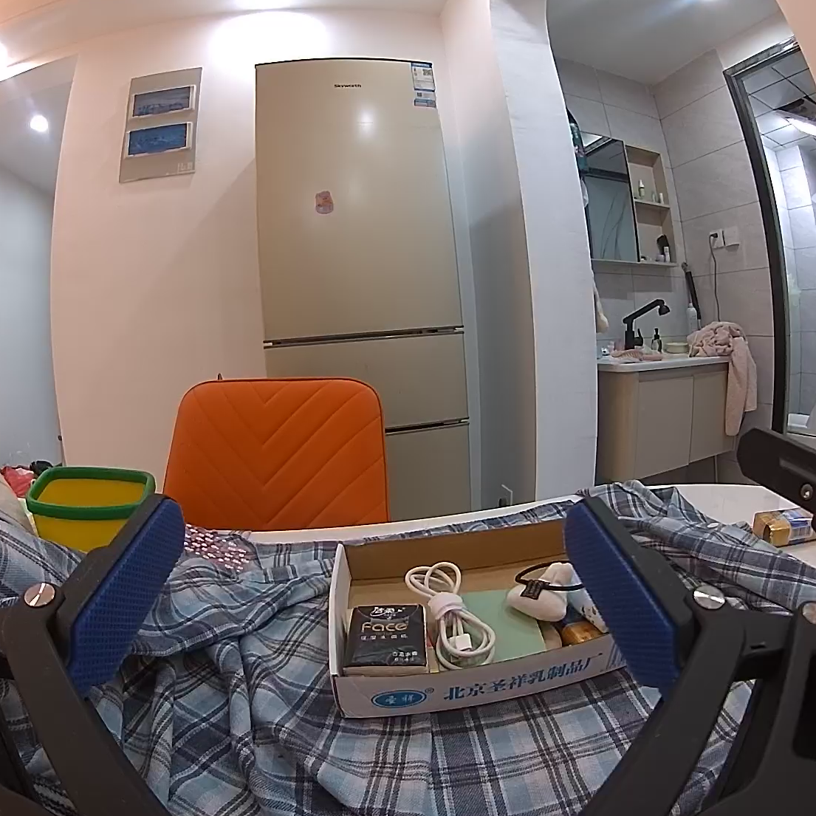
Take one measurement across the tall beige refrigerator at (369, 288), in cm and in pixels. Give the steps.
Real span ≈ 50.5 cm
Edge pixels: (262, 295), (457, 283)
Apparent span = √((457 − 262)² + (295 − 283)²) = 195 px
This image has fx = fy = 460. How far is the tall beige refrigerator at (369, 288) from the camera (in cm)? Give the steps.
Distance = focal length × real span / apparent span = 460 × 50.5 / 195 = 119.1 cm
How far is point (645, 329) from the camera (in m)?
1.786
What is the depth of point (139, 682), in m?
0.218
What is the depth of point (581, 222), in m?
1.297
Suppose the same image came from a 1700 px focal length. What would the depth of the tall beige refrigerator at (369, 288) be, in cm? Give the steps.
Distance = focal length × real span / apparent span = 1700 × 50.5 / 195 = 440.3 cm
